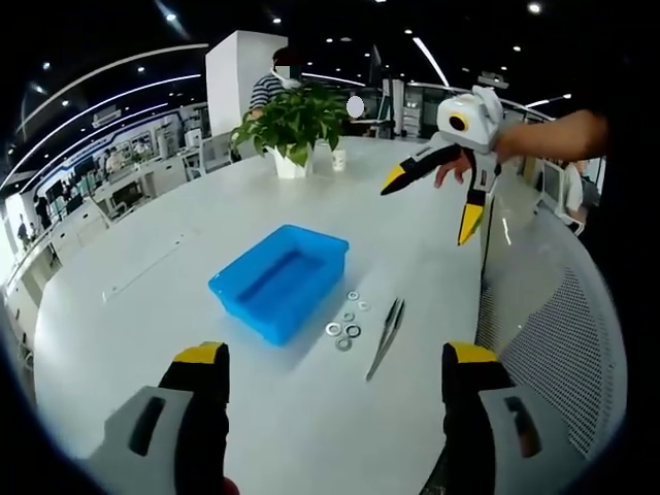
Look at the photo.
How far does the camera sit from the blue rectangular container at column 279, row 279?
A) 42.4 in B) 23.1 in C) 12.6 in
C
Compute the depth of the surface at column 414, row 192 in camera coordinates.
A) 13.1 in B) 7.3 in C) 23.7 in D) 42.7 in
C
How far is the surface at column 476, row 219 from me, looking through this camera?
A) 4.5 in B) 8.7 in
B
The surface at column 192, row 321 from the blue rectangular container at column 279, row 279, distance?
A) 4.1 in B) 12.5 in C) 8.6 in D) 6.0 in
D
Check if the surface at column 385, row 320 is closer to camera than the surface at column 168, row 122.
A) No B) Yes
B
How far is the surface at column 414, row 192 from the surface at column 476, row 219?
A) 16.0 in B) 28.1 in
A
